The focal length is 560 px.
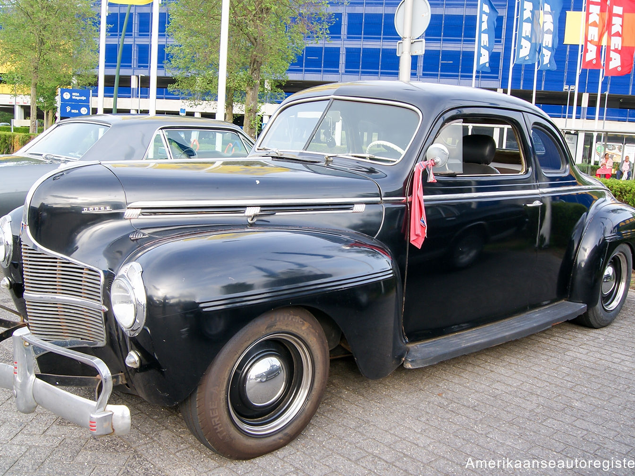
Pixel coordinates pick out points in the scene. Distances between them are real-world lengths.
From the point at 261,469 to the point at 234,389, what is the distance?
403 mm

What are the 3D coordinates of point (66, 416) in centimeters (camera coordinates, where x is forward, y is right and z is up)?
(236, -107, -76)

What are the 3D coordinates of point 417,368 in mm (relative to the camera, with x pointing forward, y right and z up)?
(3775, 670, -877)

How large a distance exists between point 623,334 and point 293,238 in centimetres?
365

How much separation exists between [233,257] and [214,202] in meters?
0.57

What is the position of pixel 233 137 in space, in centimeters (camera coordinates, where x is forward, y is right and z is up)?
(758, -115, 137)

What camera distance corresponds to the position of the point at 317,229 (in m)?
3.17

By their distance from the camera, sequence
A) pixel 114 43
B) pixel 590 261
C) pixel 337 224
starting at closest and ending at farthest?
pixel 337 224
pixel 590 261
pixel 114 43

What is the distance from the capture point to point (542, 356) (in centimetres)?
439

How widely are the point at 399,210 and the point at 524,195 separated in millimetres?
1208

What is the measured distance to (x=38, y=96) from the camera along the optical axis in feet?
154

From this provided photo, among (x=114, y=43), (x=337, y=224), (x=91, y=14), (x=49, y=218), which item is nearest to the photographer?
(x=49, y=218)

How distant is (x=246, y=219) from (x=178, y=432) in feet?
3.92

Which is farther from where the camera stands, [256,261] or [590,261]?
[590,261]

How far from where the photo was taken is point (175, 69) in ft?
93.6

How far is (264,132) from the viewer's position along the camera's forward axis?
4542mm

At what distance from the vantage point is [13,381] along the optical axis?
2.58m

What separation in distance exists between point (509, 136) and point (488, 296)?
4.28 feet

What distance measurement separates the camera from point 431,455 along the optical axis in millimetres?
2865

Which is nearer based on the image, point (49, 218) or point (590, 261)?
point (49, 218)

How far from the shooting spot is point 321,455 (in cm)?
279

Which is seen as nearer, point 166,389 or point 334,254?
point 166,389

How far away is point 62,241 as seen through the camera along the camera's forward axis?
2.79 m
